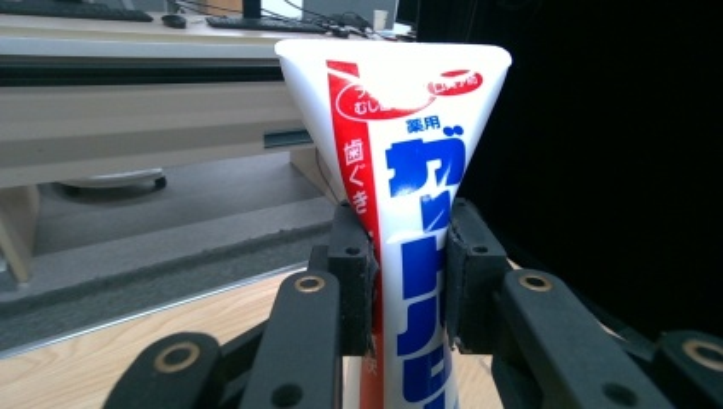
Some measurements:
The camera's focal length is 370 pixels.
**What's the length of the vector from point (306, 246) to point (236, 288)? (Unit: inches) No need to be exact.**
41

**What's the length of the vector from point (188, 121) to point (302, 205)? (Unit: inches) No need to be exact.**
25

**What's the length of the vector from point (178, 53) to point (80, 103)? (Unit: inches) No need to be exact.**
12

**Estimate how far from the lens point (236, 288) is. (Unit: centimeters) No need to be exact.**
41

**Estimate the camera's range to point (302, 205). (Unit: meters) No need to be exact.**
1.69

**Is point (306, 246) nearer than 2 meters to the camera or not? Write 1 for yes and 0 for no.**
1

